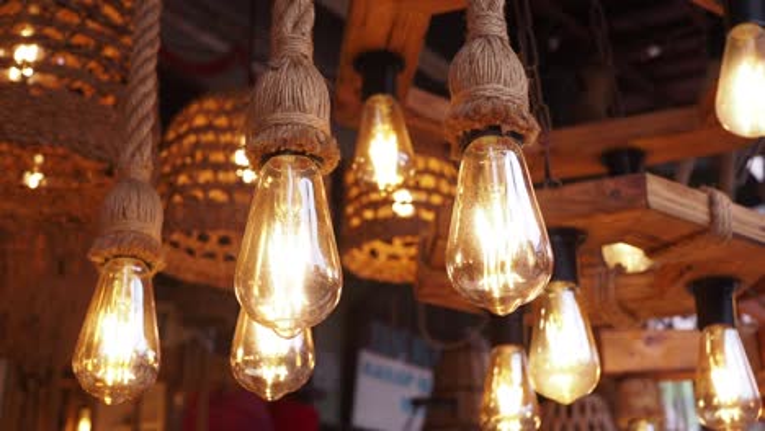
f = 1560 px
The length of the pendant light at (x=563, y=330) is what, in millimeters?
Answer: 151 mm.
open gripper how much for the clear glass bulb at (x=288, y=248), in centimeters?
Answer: 6 cm.
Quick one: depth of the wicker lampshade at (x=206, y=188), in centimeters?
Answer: 165 cm.
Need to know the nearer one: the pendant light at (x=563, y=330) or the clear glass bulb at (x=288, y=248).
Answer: The clear glass bulb.
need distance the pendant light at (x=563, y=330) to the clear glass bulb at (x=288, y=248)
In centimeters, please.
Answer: 40 cm.
